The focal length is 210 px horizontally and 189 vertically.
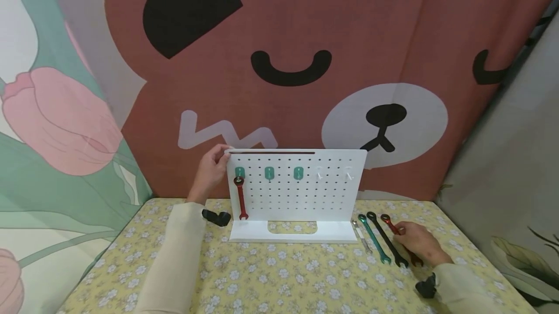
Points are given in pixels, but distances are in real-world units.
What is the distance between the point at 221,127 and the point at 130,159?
1.040ft

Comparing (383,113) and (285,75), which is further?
(383,113)

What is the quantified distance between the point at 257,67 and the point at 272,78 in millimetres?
46

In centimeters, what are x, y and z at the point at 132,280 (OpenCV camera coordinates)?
(-34.3, 32.4, 48.8)

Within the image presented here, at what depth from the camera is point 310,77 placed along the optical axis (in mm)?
500

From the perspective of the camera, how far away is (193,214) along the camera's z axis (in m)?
0.386

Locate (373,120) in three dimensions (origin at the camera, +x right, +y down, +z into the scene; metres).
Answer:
(0.261, -0.112, 0.560)

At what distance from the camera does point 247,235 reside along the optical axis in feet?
1.945

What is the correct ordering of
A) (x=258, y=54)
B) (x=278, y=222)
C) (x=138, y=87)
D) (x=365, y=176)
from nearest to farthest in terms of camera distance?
(x=258, y=54) → (x=138, y=87) → (x=278, y=222) → (x=365, y=176)

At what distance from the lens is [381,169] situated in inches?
27.21

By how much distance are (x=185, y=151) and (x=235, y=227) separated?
0.300 meters

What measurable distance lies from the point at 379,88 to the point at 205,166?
1.544 feet

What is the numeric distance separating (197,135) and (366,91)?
0.479 m

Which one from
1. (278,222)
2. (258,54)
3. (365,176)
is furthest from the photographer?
(365,176)

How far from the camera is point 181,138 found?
60.5 cm

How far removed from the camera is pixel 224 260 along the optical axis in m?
0.529

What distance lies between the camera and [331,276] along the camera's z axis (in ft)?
1.616

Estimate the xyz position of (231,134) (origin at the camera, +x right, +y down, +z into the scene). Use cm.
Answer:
(-13.1, -7.2, 59.2)

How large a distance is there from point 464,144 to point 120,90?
0.994 meters

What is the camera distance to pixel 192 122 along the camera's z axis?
0.578 m

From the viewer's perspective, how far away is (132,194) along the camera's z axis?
663 mm

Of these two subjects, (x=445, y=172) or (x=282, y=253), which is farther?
(x=445, y=172)

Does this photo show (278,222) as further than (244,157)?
Yes
